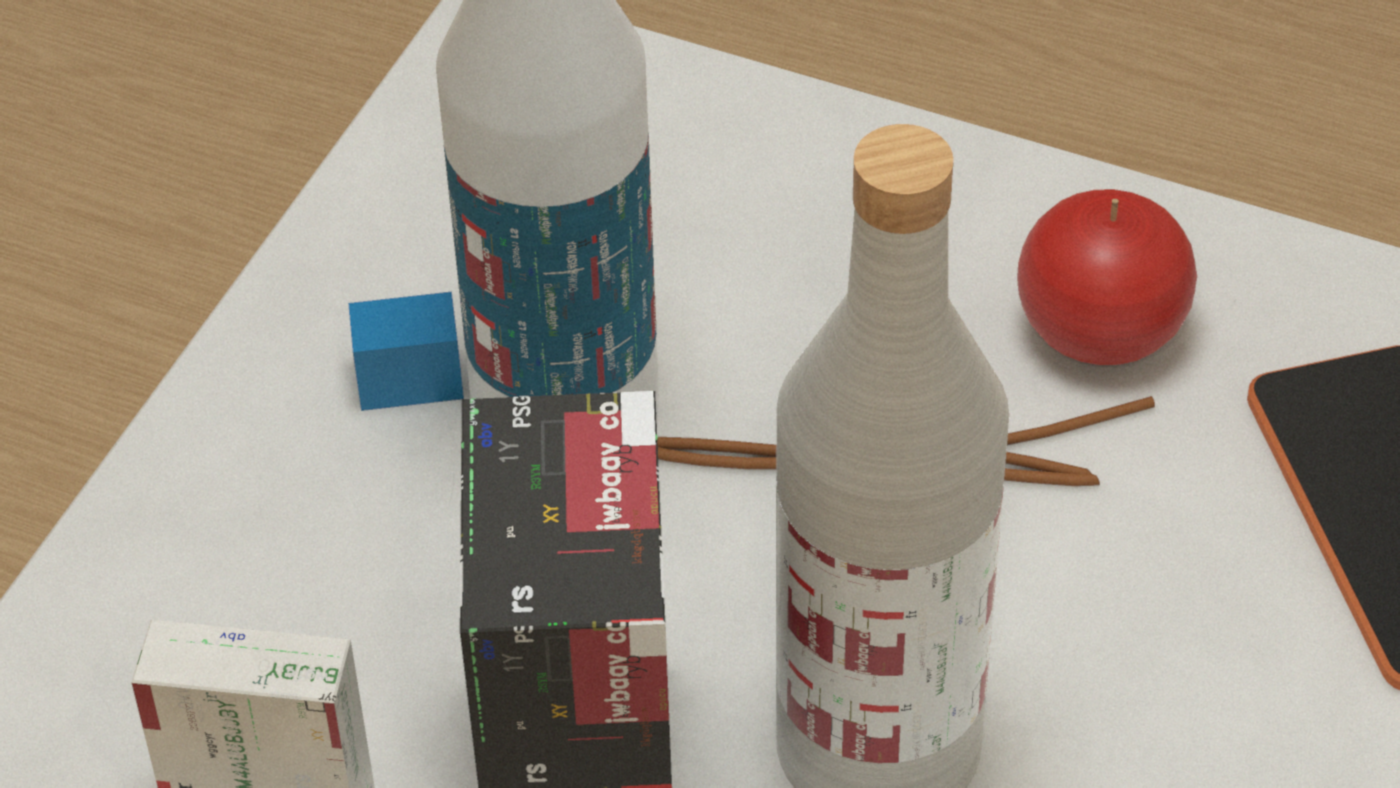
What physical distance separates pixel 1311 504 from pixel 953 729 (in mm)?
203

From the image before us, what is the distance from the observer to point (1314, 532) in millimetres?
1253

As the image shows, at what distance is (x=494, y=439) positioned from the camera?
3.573 ft

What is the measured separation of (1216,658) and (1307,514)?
0.08m

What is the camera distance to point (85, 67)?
2.38 metres

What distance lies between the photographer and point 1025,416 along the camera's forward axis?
1300 millimetres

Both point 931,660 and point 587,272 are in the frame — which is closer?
point 931,660

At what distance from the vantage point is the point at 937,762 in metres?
1.15

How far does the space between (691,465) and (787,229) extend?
136 millimetres

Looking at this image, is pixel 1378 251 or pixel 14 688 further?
pixel 1378 251

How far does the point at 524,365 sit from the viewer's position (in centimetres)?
124.0

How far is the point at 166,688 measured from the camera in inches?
43.52

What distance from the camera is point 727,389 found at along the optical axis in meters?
1.31

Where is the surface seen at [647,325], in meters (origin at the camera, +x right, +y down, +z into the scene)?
(-0.020, -0.027, 1.255)

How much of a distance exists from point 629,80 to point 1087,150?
1184 mm

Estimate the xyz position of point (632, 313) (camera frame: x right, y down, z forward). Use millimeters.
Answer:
(-26, -31, 1237)

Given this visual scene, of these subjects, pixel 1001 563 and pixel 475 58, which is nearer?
pixel 475 58
